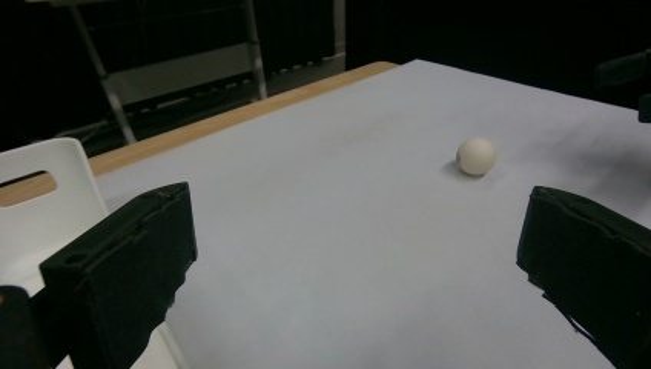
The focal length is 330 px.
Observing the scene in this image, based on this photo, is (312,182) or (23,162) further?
(312,182)

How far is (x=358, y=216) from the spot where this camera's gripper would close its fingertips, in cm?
20.8

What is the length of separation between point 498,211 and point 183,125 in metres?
1.939

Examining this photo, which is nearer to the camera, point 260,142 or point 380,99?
point 260,142

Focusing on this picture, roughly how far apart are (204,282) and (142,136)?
6.107ft

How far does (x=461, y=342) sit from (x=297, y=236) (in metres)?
0.153

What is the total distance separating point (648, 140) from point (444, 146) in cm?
25.9

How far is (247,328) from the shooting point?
22.9 cm

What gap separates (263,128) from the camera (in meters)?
0.474

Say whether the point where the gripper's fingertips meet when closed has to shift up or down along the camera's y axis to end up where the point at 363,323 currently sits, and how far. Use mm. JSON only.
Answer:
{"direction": "down", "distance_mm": 88}

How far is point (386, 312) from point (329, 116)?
328 mm

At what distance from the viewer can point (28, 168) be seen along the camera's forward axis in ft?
0.855

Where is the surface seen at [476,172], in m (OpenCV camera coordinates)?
(0.159, -0.012, 0.350)

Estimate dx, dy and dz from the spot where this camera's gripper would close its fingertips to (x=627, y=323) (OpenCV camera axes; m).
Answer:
(0.041, 0.016, -0.057)

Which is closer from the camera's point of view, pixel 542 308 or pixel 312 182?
pixel 542 308

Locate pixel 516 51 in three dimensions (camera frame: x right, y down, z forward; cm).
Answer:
(53.4, -37.2, 92.4)

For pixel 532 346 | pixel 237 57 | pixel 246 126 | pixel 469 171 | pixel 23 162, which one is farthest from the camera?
pixel 237 57

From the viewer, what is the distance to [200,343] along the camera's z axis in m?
0.222

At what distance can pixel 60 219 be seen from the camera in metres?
0.286

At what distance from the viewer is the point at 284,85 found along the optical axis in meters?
2.429

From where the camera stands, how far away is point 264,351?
216mm

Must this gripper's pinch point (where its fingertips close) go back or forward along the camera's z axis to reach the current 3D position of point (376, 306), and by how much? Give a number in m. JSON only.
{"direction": "forward", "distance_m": 0.127}

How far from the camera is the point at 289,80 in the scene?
250.4 cm

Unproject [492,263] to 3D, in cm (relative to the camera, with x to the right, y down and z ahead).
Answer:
(13.5, 6.4, 26.9)

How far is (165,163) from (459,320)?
0.359 meters

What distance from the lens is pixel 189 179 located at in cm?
37.6

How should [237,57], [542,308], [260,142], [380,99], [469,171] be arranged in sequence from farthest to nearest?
1. [237,57]
2. [380,99]
3. [260,142]
4. [469,171]
5. [542,308]
